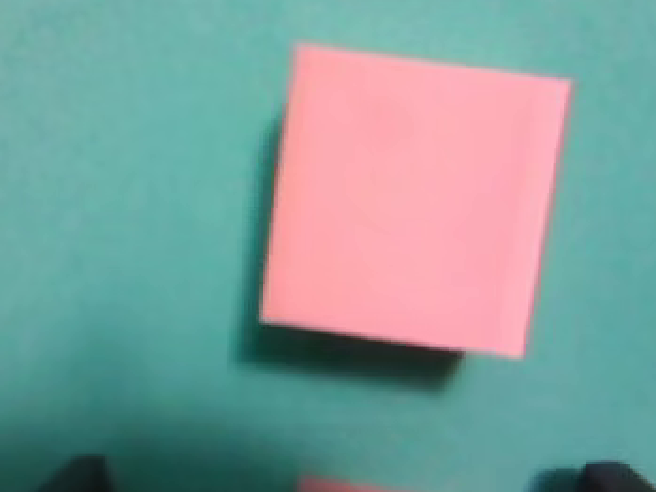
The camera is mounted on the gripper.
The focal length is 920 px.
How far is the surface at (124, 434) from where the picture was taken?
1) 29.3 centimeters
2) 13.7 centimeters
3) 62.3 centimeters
2)

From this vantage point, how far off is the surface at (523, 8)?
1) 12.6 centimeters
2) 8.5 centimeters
1)

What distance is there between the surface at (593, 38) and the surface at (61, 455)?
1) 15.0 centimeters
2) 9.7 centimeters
2)

